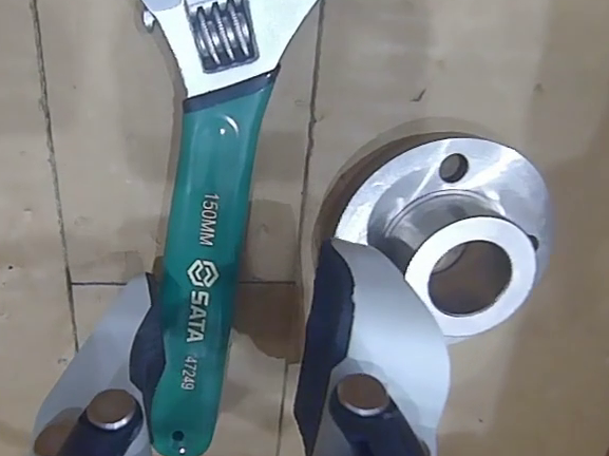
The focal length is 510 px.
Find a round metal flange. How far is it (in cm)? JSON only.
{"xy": [457, 210], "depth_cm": 11.6}
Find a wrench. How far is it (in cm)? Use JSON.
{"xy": [227, 8], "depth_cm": 10.6}
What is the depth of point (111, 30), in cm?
11.1
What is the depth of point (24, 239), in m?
0.128
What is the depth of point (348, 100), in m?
0.119
